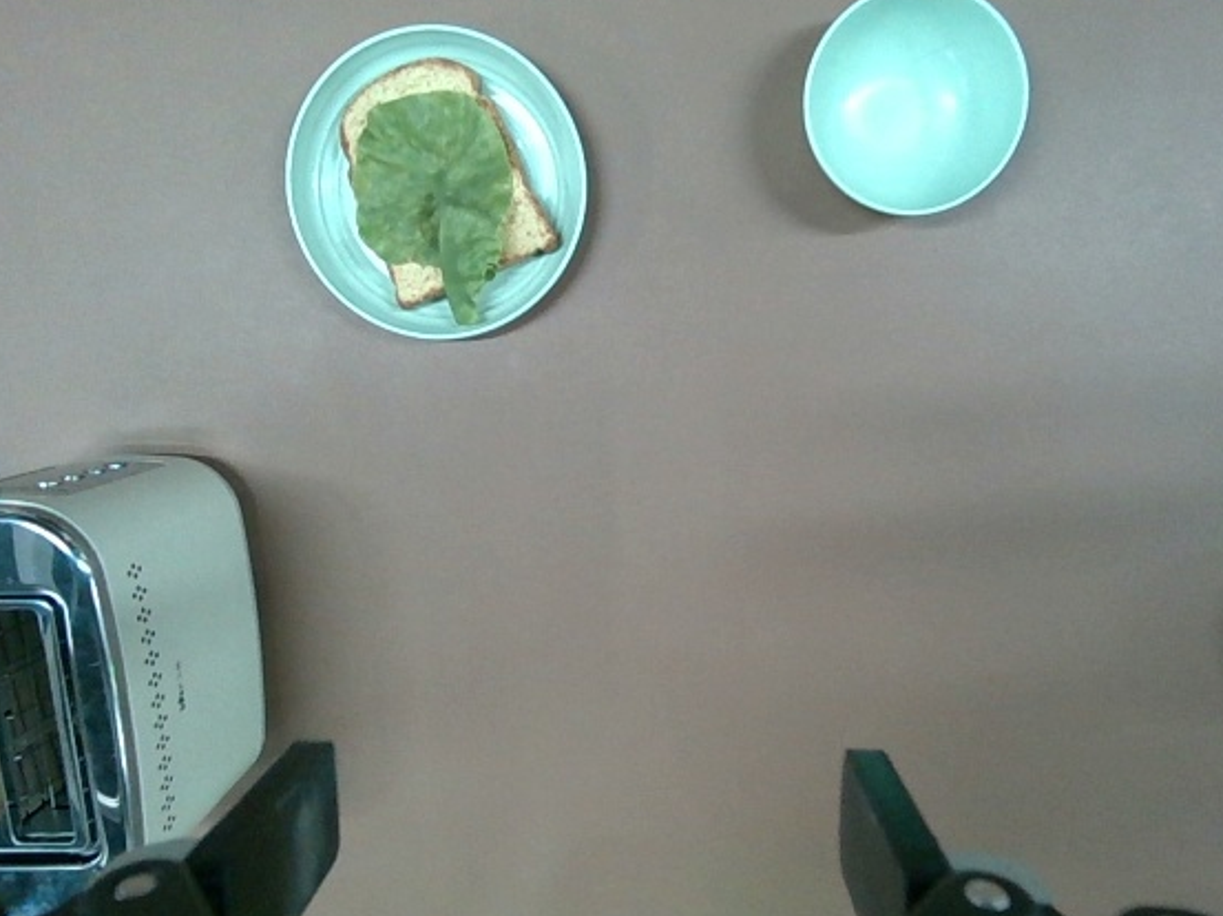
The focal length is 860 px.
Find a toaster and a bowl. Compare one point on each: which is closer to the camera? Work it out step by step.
Toaster: at (93, 611), depth ~ 45.5 cm
Bowl: at (918, 76), depth ~ 55.0 cm
Depths: 45.5 < 55.0
Answer: toaster
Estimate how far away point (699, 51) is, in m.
0.561
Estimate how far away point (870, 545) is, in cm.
61.8
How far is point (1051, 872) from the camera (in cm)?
66.1
